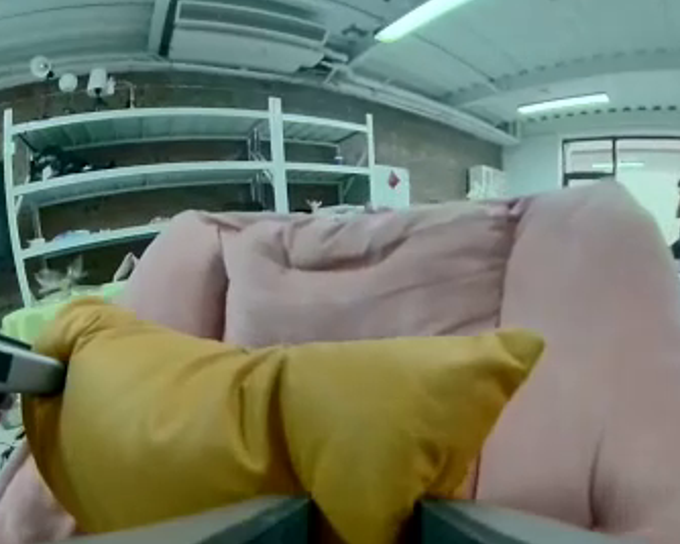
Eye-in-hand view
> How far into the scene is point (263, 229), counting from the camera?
It's about 41.5 cm away.
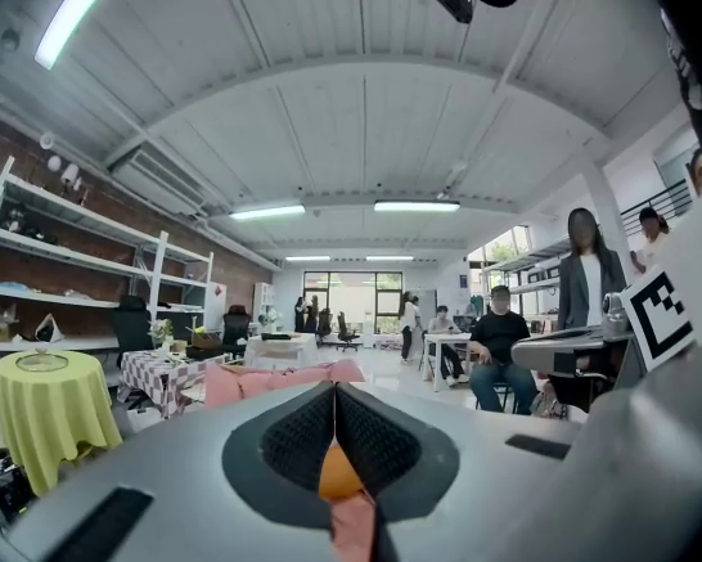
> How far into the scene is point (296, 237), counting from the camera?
It's about 470.0 cm away.
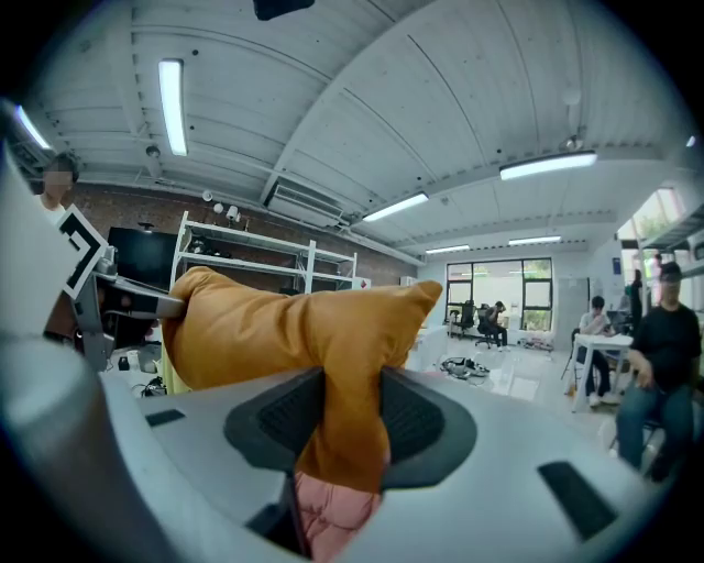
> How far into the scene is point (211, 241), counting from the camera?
It's about 222.8 cm away.
